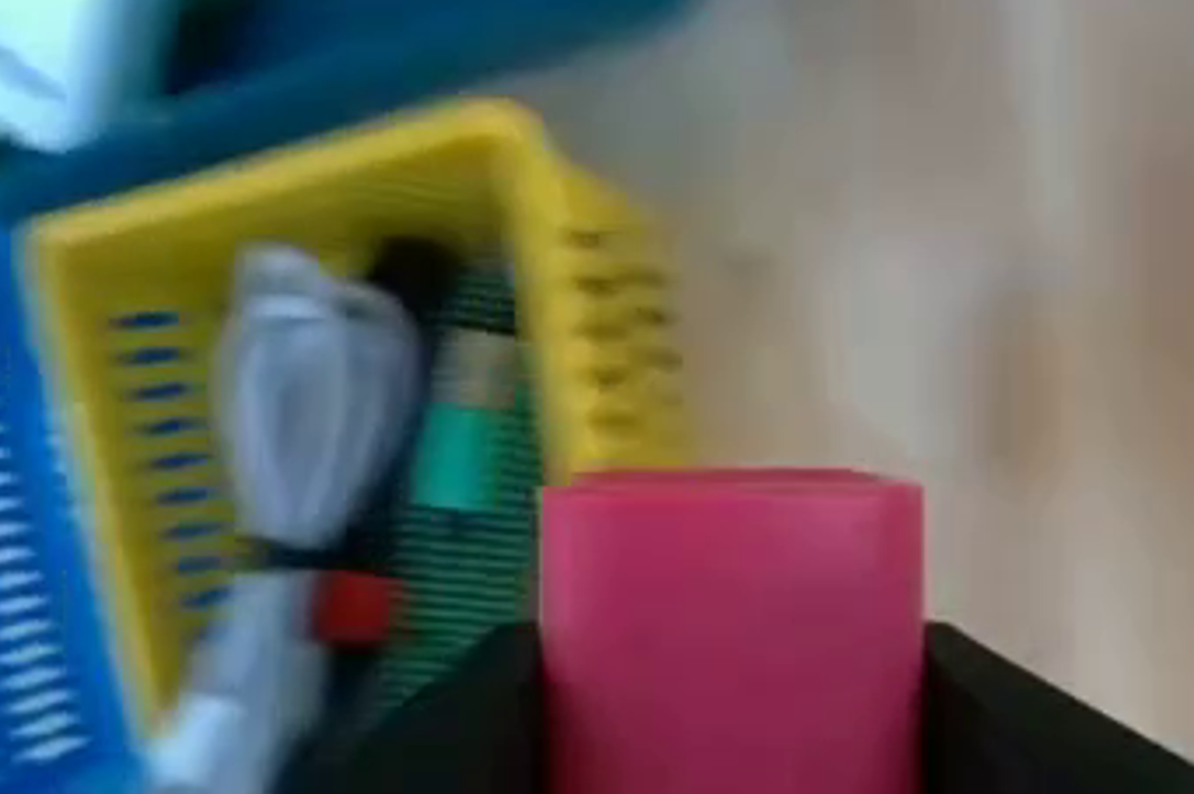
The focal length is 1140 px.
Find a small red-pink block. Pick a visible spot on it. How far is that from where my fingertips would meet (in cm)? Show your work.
Where the fingertips would meet: at (739, 681), depth: about 11.0 cm
Small red-pink block: at (730, 701), depth: about 9.1 cm
Ahead = object depth - fingertip depth = 9.1 - 11.0 = -1.9 cm
Right of the fingertips: about -0.2 cm
Down from the fingertips: about -0.2 cm
Total distance = sqrt(ahead^2 + right^2 + down^2) = sqrt((-1.9)^2 + (-0.2)^2 + (-0.2)^2) = 1.9 cm
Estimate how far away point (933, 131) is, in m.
0.18
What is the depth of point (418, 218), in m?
0.19
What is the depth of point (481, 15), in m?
0.20
